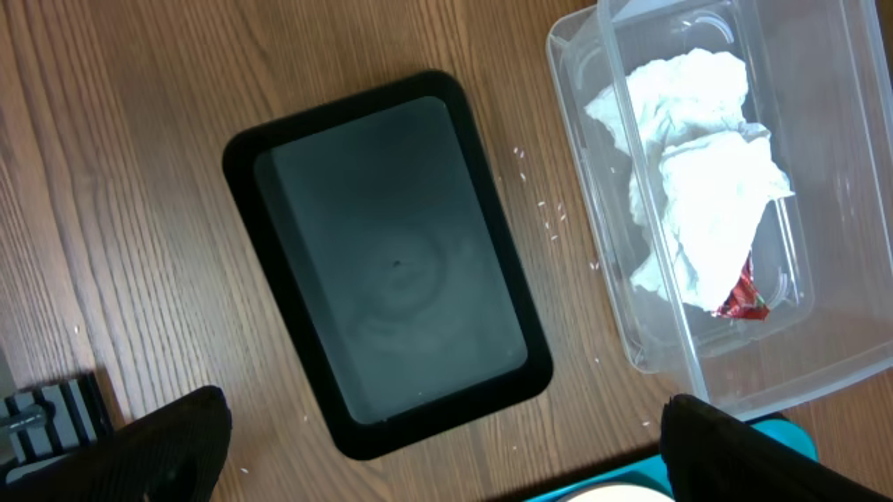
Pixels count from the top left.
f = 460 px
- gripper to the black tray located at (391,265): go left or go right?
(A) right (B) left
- (B) left
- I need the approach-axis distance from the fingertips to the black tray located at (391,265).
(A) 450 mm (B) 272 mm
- (B) 272 mm
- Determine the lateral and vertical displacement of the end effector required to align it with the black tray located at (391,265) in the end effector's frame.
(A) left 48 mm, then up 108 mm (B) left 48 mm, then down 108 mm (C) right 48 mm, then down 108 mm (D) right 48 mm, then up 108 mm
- (B) left 48 mm, then down 108 mm
